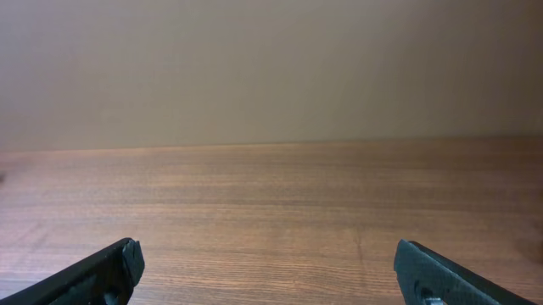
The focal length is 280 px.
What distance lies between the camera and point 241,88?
57.1cm

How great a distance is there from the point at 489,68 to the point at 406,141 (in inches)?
7.71

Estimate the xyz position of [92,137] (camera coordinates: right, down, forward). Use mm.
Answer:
(-429, -34, 663)

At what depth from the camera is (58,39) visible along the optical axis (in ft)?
1.82

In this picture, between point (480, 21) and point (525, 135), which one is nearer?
point (480, 21)

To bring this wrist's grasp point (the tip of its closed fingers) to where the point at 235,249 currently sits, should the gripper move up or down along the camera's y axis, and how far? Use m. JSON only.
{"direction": "down", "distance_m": 0.089}

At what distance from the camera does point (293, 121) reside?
59.7 centimetres

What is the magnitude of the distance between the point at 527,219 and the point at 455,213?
0.08m

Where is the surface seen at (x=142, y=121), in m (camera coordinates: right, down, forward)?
(-0.291, -0.069, 0.630)

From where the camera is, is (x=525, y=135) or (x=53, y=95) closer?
(x=525, y=135)

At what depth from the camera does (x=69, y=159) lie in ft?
2.09

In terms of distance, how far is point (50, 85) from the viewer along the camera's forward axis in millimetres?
606

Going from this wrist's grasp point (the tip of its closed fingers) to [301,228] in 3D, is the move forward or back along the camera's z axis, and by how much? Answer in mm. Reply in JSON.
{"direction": "forward", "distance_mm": 280}

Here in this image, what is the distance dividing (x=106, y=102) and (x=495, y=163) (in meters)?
0.79

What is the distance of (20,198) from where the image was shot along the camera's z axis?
1.637 feet

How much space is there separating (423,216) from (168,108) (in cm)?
52.7

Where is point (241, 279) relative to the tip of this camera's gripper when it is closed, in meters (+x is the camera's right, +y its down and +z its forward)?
(-0.031, 0.108, 0.213)

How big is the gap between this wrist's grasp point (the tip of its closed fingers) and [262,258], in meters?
0.26

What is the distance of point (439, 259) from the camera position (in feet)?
0.25

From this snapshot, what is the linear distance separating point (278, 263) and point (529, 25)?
580mm

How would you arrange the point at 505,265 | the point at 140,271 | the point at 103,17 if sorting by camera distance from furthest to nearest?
the point at 103,17
the point at 505,265
the point at 140,271

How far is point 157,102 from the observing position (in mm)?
604

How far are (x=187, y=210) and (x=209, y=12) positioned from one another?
36.0cm

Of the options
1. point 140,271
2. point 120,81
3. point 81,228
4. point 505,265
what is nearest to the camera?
point 140,271

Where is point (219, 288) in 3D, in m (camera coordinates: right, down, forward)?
(-0.054, 0.150, 0.299)

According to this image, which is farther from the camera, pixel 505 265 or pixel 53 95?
pixel 53 95

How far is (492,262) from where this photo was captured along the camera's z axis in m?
0.30
